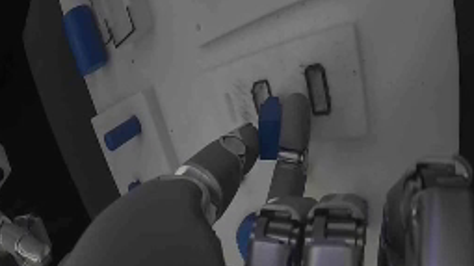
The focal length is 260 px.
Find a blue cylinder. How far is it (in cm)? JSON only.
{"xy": [80, 26], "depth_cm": 22.6}
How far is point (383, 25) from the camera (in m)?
0.106
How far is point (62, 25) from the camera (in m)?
0.307
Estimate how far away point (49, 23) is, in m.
0.332
